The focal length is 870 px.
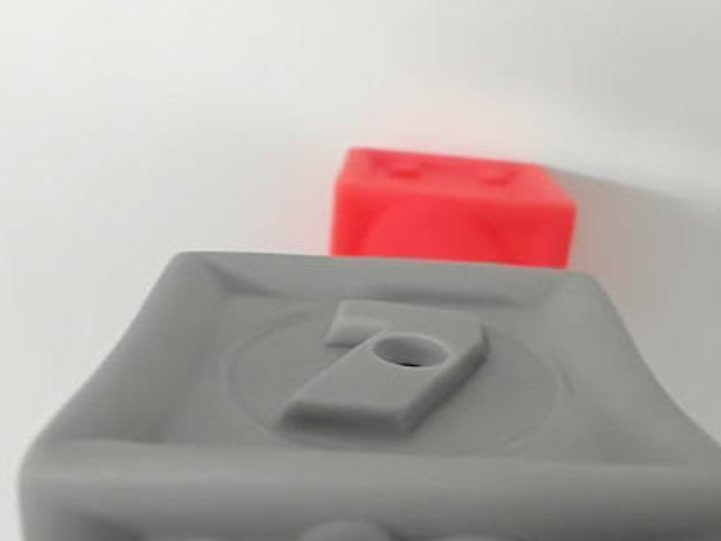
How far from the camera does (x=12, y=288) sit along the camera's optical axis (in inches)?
9.92

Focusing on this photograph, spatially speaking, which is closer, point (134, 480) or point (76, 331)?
point (134, 480)

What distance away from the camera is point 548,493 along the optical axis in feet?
0.23

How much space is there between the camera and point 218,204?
0.795 ft

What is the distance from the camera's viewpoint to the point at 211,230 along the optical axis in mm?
245

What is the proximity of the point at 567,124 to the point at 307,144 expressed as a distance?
0.232ft

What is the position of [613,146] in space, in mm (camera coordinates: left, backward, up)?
(-69, -233, 34)

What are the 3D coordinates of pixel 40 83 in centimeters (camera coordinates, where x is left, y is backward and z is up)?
(8.4, -23.5, 5.0)

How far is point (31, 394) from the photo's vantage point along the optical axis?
261 mm

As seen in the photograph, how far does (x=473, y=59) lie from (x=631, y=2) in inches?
1.68

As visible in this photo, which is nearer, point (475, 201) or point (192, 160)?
point (475, 201)

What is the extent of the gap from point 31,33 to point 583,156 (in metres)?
0.15

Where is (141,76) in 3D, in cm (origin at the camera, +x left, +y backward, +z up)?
(5.8, -23.3, 5.1)

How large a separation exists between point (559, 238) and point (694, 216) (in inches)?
2.78

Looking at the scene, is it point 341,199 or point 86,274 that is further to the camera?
point 86,274

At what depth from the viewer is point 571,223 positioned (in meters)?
0.19

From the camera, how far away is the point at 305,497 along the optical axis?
6.8 cm

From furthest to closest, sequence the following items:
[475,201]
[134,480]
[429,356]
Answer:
[475,201] → [429,356] → [134,480]

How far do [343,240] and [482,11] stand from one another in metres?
0.08

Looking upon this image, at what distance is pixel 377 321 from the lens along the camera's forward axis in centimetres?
9.5

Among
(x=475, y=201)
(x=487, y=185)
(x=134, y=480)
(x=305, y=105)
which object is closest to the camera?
(x=134, y=480)

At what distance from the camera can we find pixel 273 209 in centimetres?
24.2

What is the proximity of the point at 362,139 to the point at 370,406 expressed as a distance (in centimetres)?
16.5
